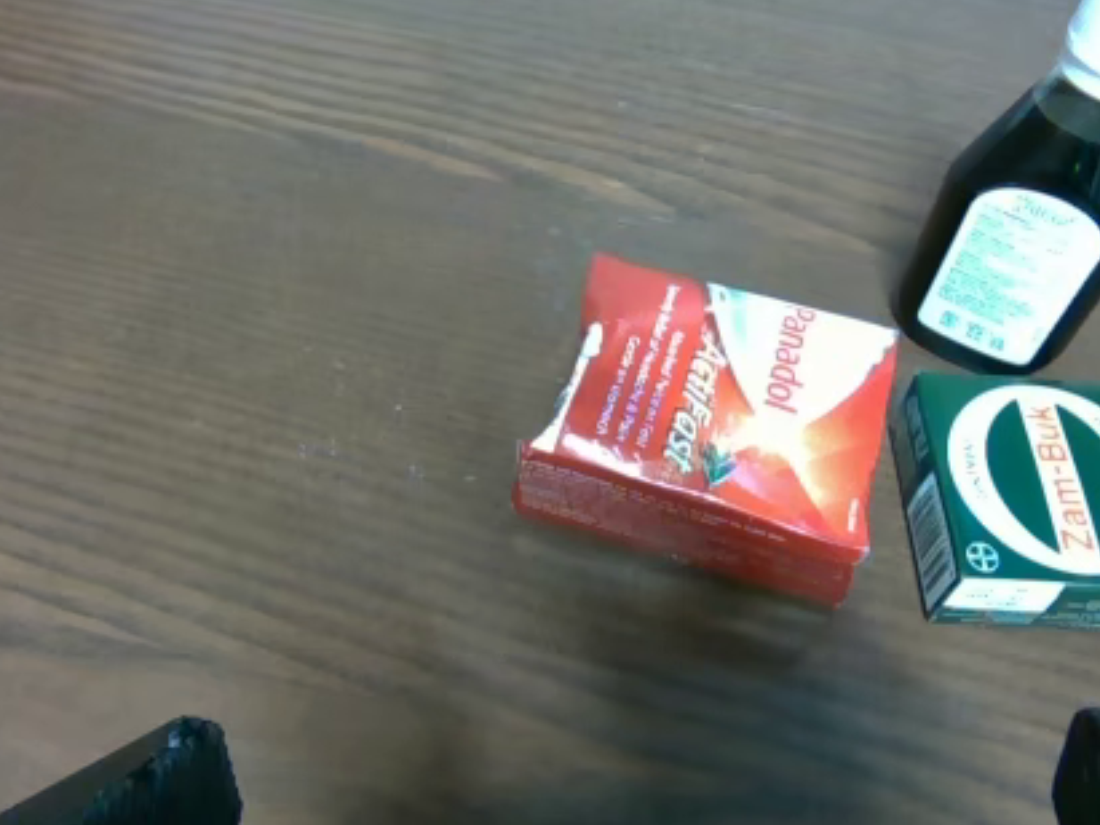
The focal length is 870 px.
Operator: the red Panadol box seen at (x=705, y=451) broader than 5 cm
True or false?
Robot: True
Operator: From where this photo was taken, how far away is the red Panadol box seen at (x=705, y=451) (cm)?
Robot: 20.6
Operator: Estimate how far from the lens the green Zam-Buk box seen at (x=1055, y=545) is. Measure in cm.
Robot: 20.7
